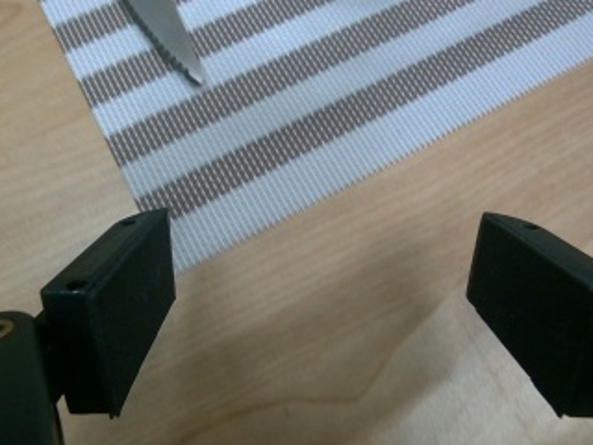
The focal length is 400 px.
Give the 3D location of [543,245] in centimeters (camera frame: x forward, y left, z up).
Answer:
(7.6, -4.6, -0.4)

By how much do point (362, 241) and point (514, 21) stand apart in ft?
0.311

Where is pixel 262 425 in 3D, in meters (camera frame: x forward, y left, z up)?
(0.105, 0.009, -0.053)

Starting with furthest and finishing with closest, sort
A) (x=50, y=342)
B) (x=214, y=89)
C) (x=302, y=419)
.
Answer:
1. (x=214, y=89)
2. (x=302, y=419)
3. (x=50, y=342)

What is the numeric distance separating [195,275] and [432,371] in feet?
0.232

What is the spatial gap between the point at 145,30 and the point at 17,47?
0.137ft

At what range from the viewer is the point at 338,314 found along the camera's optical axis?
4.45 inches

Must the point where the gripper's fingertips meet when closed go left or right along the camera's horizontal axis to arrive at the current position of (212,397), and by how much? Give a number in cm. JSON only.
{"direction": "left", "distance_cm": 2.9}

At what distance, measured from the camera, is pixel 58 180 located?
118 millimetres

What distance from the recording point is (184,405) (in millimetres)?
105

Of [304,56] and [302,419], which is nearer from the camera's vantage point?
[302,419]

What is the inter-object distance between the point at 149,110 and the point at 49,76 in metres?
0.035

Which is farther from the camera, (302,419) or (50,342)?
(302,419)

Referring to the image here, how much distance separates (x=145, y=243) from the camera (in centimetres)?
7.9

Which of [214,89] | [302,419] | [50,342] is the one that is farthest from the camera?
[214,89]

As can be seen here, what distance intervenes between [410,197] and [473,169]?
0.073 feet

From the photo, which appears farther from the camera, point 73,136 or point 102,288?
point 73,136

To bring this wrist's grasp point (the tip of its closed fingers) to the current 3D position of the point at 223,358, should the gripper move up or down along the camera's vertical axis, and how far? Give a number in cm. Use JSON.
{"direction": "down", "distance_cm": 2.9}

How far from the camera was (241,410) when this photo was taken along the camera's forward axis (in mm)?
106

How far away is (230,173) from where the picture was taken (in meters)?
0.121

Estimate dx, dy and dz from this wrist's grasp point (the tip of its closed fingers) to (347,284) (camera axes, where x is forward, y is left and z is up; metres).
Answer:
(0.001, -0.008, -0.010)

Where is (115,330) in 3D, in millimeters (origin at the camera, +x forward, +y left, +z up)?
(69, 31, -19)

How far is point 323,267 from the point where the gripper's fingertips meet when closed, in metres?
0.006

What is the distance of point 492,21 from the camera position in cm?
13.8

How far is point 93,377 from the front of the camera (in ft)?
0.218

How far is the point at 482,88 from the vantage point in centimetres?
13.2
